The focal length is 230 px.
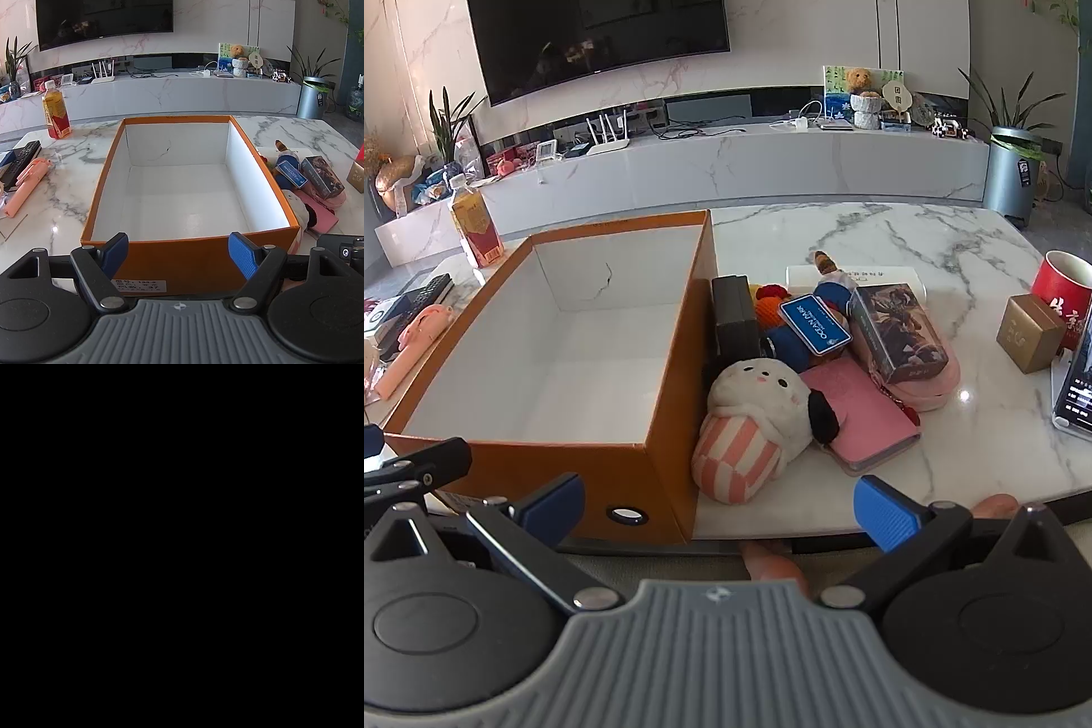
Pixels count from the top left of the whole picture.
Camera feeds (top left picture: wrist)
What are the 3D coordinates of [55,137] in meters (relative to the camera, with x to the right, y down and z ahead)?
(-0.392, -0.139, 0.618)

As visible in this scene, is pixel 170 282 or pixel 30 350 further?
pixel 170 282

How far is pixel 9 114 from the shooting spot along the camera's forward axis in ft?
5.363

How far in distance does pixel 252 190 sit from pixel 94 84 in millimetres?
1763

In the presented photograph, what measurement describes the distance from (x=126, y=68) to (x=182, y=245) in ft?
6.646

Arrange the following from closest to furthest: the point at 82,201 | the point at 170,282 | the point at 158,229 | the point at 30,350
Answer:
the point at 30,350
the point at 170,282
the point at 158,229
the point at 82,201

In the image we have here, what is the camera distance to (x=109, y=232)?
280 mm

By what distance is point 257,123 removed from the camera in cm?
70.5

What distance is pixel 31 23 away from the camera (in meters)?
1.330

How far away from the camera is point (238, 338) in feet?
0.149

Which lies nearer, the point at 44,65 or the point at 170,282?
the point at 170,282

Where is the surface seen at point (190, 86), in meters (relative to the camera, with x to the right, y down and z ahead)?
(0.073, -0.794, 1.770)

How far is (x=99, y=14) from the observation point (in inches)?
55.60

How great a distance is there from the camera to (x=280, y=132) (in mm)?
650

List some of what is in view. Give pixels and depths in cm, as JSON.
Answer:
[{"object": "tea bottle", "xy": [56, 113], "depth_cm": 57.2}, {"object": "pink stick", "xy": [27, 186], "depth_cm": 40.3}, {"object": "remote", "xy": [21, 162], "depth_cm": 46.5}, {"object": "empty orange box", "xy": [179, 253], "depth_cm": 20.5}]

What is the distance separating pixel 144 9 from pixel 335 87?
7.473 feet

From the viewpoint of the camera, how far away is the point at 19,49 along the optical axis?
1446 mm

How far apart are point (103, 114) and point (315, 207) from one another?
1.838m
